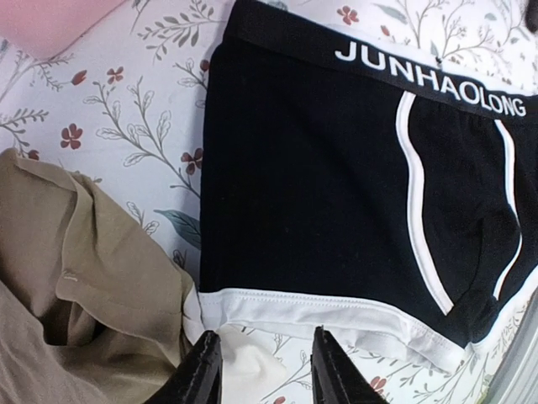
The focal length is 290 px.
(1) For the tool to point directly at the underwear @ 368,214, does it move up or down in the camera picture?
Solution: Up.
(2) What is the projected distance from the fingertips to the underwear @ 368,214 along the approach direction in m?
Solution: 0.075 m.
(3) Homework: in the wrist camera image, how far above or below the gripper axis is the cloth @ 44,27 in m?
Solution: 0.139 m up.
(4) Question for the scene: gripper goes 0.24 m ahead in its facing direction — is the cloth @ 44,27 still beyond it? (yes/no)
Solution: No.
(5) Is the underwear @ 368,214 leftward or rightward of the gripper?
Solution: Right.
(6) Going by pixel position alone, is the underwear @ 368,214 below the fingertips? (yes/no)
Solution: No.
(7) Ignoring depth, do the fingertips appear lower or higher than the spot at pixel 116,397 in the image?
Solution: Higher.
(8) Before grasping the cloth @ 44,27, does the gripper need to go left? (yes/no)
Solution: Yes.
